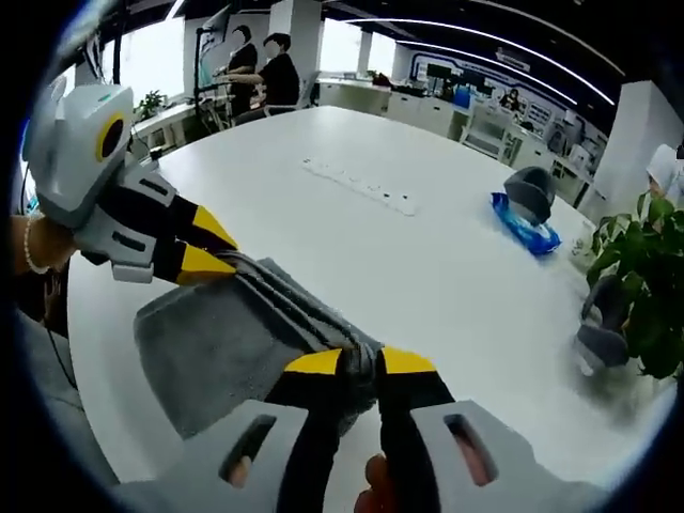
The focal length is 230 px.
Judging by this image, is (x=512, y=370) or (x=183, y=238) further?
(x=512, y=370)

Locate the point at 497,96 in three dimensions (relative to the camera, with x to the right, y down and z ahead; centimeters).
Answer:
(354.6, -379.3, 377.3)

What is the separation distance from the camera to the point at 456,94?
2.448 meters

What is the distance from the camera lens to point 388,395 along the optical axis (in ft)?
0.205

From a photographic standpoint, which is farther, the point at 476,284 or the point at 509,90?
the point at 509,90

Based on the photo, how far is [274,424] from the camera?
0.044 m

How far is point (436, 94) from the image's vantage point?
2682mm

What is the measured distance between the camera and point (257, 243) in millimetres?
270

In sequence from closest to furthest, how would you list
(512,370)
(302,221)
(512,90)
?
(512,370)
(302,221)
(512,90)

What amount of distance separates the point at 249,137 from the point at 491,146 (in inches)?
91.14

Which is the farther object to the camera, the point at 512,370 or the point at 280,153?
the point at 280,153

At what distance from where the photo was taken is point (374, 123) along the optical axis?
0.762 metres

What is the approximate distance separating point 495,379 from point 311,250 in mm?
256

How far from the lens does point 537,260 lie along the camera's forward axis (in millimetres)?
306

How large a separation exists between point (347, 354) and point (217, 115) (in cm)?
244.6

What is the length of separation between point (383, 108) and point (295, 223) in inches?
130.56

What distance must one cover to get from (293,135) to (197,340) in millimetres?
606

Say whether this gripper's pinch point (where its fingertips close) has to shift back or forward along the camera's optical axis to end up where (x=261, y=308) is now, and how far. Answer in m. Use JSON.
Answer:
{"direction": "forward", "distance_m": 0.027}

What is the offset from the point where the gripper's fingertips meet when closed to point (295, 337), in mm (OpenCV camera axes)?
(-51, 3, 13)

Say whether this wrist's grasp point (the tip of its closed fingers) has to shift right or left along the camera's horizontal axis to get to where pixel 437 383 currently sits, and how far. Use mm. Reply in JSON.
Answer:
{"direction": "right", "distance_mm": 18}

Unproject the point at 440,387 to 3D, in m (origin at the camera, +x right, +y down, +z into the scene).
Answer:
(0.030, 0.047, 0.063)

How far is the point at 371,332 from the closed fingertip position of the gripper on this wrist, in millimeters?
80

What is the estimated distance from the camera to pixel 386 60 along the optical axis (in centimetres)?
448.8

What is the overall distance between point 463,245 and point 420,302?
0.135 metres

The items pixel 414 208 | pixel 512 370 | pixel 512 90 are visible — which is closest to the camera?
pixel 512 370

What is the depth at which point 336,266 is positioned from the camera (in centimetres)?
25.7

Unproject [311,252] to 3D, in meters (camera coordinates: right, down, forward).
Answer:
(-0.051, 0.003, 0.269)
